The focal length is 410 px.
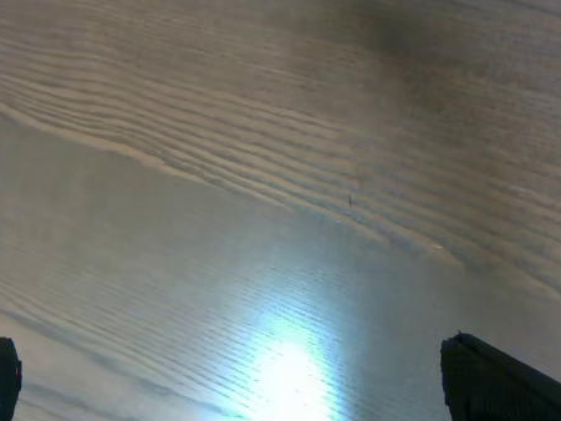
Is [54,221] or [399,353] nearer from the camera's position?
[399,353]

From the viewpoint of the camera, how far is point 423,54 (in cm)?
32.8

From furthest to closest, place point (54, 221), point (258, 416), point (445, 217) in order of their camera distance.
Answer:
point (54, 221) > point (258, 416) > point (445, 217)

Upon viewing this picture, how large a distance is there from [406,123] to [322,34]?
0.331 feet

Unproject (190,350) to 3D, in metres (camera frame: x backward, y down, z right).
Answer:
(-0.358, 0.126, -0.081)

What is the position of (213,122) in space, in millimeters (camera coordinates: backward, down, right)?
(-352, -77, -60)

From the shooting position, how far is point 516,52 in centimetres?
31.8

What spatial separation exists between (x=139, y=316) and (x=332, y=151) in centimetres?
22.9

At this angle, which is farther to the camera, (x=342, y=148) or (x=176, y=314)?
(x=176, y=314)

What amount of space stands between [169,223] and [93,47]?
18.3 cm

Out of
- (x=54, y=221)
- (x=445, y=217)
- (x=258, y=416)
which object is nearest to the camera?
(x=445, y=217)

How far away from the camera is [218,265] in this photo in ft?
1.158

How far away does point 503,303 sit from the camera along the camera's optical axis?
0.322 metres

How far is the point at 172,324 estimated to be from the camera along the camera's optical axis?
14.17 inches

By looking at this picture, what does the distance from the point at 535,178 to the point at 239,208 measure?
230mm

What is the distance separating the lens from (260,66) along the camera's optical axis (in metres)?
0.346

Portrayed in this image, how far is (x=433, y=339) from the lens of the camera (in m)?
0.329

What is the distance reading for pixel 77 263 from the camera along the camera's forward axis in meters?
0.373

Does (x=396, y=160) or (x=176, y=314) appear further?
(x=176, y=314)

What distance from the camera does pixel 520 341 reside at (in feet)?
1.055

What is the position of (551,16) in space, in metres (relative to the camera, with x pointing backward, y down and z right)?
(-0.315, -0.143, 0.200)

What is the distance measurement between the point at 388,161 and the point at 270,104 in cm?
10.9

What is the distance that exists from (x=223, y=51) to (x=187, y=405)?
1.043 ft
